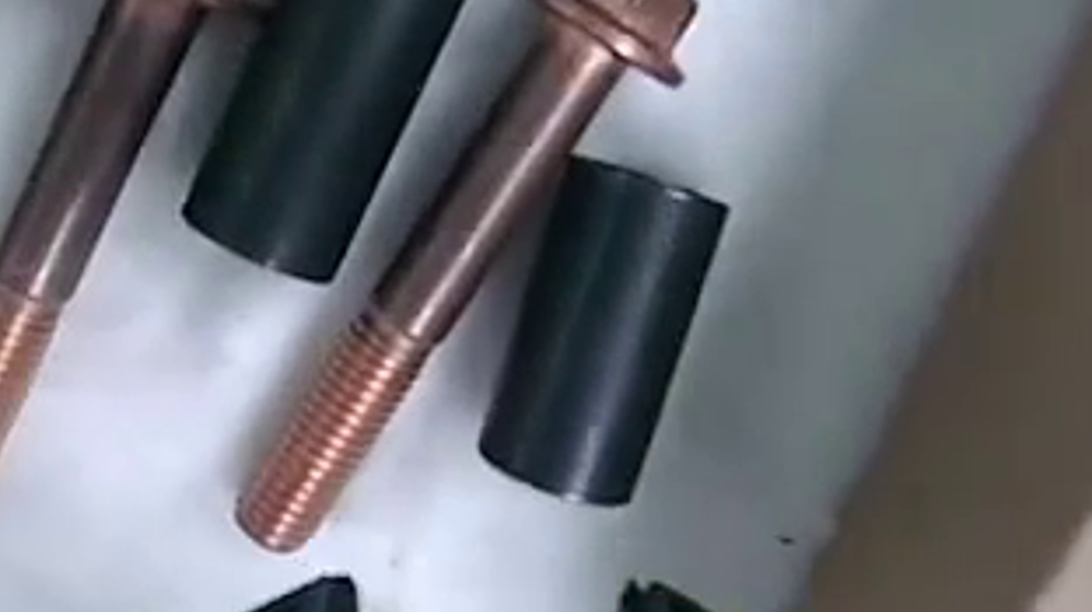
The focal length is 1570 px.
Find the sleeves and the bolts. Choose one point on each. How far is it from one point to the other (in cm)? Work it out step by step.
Sleeves: pixel (320, 103), depth ≈ 15.6 cm
Bolts: pixel (64, 208), depth ≈ 16.3 cm
Gap in the image plane ≈ 2.9 cm
Depth gap = 16.3 - 15.6 = 0.7 cm
Straight-line distance = √(gap in the image plane² + depth gap²) = √(2.9² + 0.7²) = 3.0 cm
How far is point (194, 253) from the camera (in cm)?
17.3
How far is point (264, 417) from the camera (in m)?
0.178
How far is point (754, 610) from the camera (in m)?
0.184
